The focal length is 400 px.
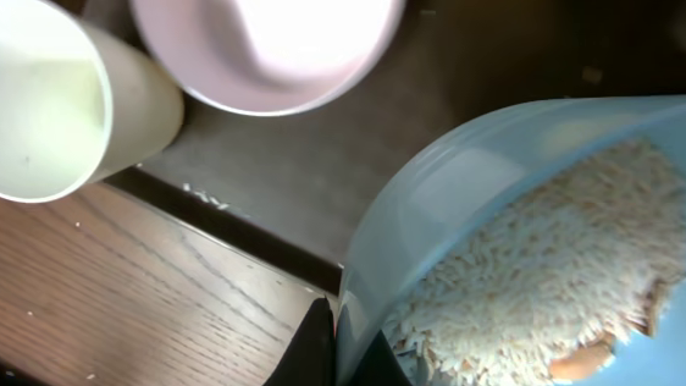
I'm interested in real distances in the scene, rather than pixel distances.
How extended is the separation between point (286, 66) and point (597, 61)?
16.8 centimetres

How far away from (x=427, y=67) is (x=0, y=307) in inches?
12.33

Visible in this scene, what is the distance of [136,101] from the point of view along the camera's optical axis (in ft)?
0.55

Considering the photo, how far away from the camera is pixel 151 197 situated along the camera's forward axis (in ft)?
0.76

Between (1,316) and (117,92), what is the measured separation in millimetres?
214

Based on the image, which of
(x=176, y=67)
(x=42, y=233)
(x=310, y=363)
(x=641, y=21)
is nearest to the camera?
(x=310, y=363)

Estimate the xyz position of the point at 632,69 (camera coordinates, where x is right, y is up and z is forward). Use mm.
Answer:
(155, 66, 212)

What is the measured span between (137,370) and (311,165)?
0.18m

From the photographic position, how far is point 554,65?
0.21 meters

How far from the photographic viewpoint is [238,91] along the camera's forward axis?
0.20m

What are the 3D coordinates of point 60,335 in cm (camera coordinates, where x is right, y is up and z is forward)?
(-18.9, -9.5, 26.0)

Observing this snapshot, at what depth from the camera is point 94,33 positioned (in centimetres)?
15.3

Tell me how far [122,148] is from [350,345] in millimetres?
142

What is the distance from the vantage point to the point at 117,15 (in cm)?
21.8

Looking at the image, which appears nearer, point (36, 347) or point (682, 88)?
point (682, 88)

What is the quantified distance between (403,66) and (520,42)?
0.209ft

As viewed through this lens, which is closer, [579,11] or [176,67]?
[176,67]

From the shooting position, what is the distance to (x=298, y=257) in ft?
0.78

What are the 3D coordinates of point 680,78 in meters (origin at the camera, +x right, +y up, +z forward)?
(0.180, 0.061, 0.212)

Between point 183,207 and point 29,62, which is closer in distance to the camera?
point 29,62

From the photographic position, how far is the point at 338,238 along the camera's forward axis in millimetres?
236

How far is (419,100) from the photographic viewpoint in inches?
8.68

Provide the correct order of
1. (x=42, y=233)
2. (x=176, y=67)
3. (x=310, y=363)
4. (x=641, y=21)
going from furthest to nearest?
1. (x=42, y=233)
2. (x=641, y=21)
3. (x=176, y=67)
4. (x=310, y=363)
